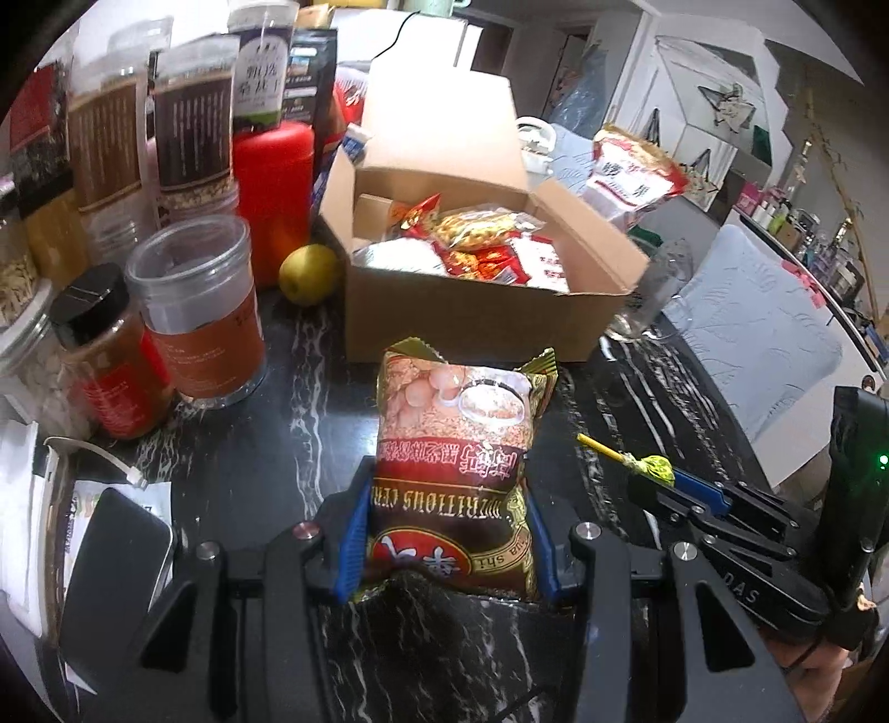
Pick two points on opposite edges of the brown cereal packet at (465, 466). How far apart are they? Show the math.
Real size ≈ 4.3 cm
Edge pixels: (376, 458), (522, 472)
Size in the image = sqrt((522 - 376)^2 + (472 - 458)^2) = 147 px
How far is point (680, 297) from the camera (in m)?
0.683
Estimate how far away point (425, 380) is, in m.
0.103
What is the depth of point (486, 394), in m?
0.094
